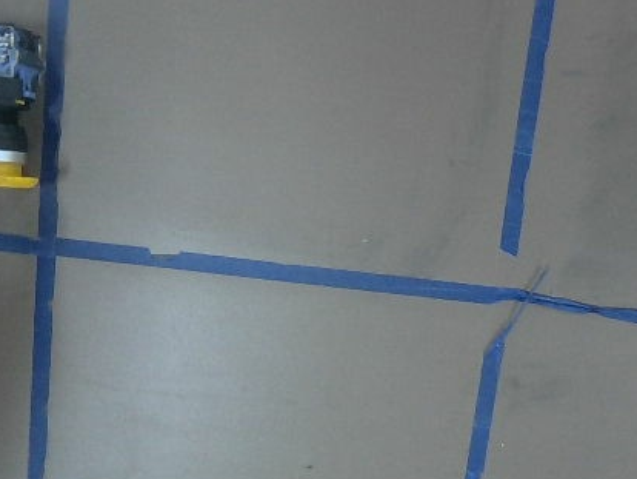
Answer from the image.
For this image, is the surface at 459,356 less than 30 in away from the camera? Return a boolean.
True
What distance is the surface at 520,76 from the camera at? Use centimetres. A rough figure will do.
~36 cm
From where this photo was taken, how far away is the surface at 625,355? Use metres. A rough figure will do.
~0.37 m
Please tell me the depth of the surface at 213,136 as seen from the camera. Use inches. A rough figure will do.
~15 in
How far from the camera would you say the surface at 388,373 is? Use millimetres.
~384 mm
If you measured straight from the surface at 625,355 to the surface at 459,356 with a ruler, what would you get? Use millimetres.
~90 mm
